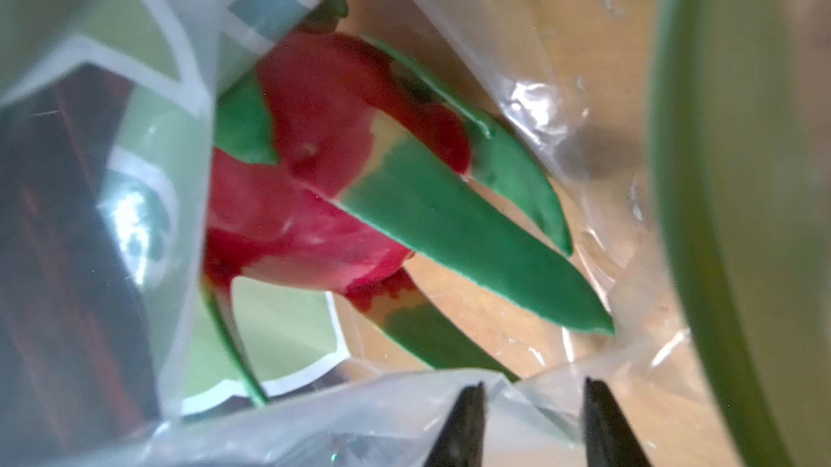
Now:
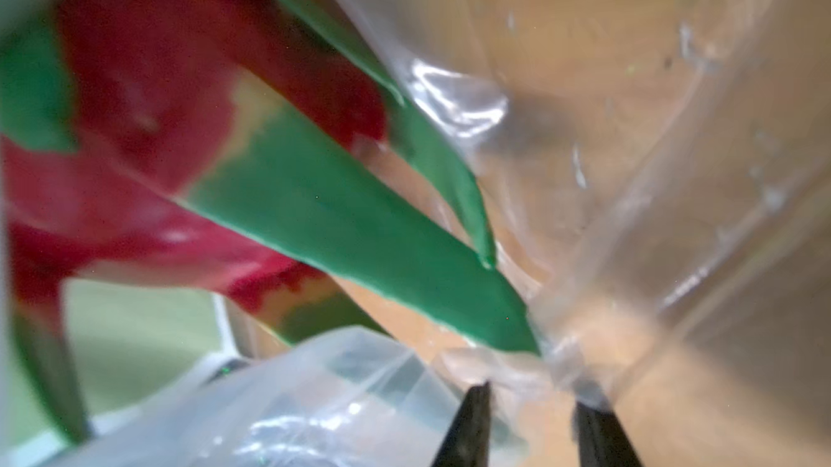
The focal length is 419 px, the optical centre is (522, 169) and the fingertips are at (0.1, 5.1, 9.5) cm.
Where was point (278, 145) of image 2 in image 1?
[403, 163]
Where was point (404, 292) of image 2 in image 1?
[495, 282]
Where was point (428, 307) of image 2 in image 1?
[515, 296]
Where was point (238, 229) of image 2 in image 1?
[374, 225]
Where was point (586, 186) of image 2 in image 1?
[647, 200]
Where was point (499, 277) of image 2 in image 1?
[575, 271]
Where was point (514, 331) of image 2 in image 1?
[588, 316]
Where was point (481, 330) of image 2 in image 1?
[556, 320]
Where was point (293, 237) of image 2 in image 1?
[413, 233]
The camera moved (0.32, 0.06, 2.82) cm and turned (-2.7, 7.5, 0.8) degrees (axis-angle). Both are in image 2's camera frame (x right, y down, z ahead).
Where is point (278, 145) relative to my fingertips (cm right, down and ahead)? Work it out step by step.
Match in image 1: (403, 163)
Lens distortion: small
With the camera's turn undone = (403, 163) rotated by (2.7, -7.5, -0.8) degrees = (341, 145)
Parallax in x = 341 − 278 = 63 px
Pixels from centre = 341 − 522 = -181 px
Depth = (focal length × move right − pixels from centre × move ahead) ÷ parallax = (419 × 0.32 − (-181) × 2.82) ÷ 63 = (134.08 − (-510.42)) ÷ 63 = 644.5 ÷ 63 = 10.2 cm
Right of the camera = (x − centre x) × depth ÷ focal length = (278 − 522) × 10.2 ÷ 419 = -5.9 cm
Down from the camera = (y − centre y) × depth ÷ focal length = (145 − 169) × 10.2 ÷ 419 = -0.6 cm
From the fingertips = (right, down, depth) − fingertips = (-5.9, -0.6, 10.2) − (0.1, 5.1, 9.5) = (-6.0, -5.7, 0.7) cm
Would closing now pinch that exact spot? no
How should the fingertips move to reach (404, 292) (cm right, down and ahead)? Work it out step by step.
Match in image 1: (495, 282)
Lens distortion: small
With the camera's turn undone = (495, 282) rotated by (2.7, -7.5, -0.8) degrees = (441, 264)
Parallax in x = 441 − 404 = 37 px
Pixels from centre = 441 − 522 = -81 px
Depth = (focal length × move right − pixels from centre × move ahead) ÷ parallax = (419 × 0.32 − (-81) × 2.82) ÷ 37 = (134.08 − (-228.42)) ÷ 37 = 362.5 ÷ 37 = 9.8 cm
Right of the camera ≈ -2.8 cm
Down from the camera ≈ 2.7 cm
From the fingertips = (right, down, depth) − fingertips = (-2.8, 2.7, 9.8) − (0.1, 5.1, 9.5) = (-2.9, -2.4, 0.3) cm
Would closing now pinch that exact spot? no
